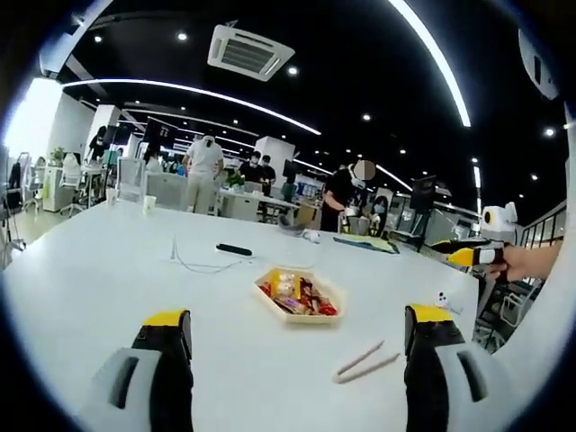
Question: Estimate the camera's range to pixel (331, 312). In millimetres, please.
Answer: about 348 mm

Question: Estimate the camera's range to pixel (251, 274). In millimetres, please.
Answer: about 481 mm

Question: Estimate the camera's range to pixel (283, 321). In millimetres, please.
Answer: about 320 mm

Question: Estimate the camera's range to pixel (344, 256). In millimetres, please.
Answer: about 885 mm

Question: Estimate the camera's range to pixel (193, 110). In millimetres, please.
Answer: about 4093 mm

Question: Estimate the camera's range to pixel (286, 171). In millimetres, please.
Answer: about 4028 mm

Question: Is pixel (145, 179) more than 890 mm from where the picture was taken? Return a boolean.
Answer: true

